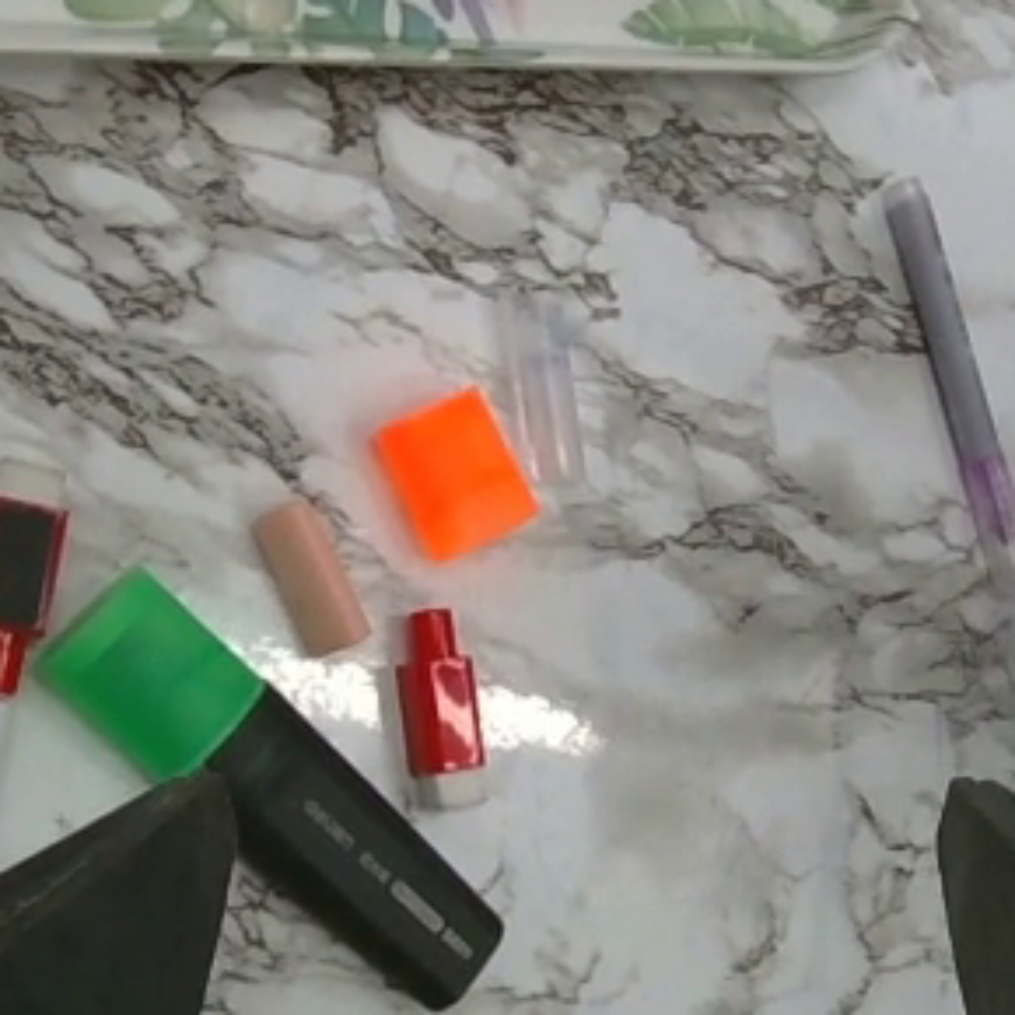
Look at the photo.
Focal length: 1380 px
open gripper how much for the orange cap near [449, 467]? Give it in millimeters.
Looks like 26 millimeters.
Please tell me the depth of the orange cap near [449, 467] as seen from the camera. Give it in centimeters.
Estimated at 28.4 centimeters.
